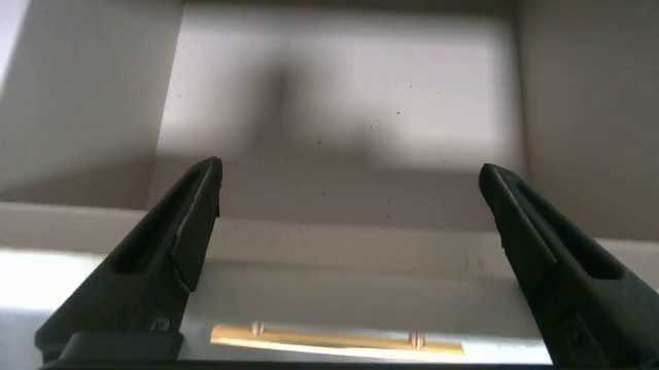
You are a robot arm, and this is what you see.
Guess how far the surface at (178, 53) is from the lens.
Roughly 0.35 m from the viewpoint.
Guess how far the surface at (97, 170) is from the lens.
Roughly 0.24 m from the viewpoint.
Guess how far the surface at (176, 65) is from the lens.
Roughly 0.34 m from the viewpoint.
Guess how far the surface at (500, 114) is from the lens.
Roughly 0.33 m from the viewpoint.
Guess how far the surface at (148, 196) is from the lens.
Roughly 0.31 m from the viewpoint.
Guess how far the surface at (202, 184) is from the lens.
Roughly 0.12 m from the viewpoint.
